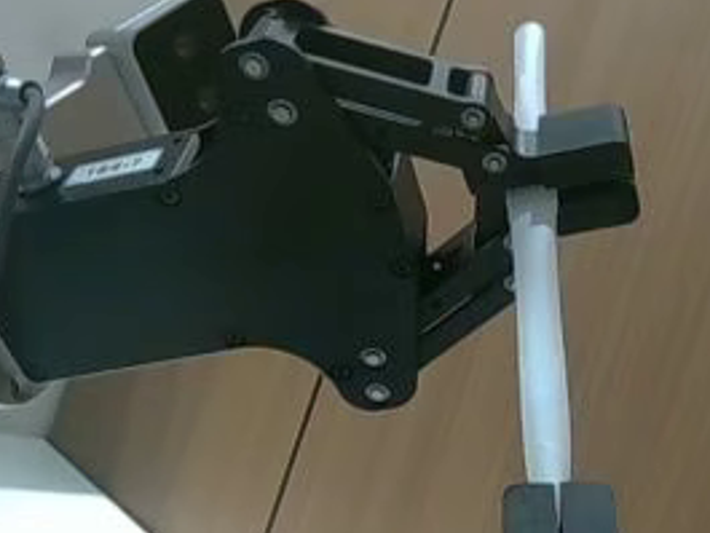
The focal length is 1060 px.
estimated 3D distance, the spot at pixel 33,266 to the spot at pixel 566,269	19.9in.
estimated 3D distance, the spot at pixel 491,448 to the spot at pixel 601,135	20.7in.
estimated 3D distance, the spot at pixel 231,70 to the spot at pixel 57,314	3.0in.
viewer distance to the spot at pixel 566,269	27.8in.
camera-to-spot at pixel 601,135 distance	8.6in.
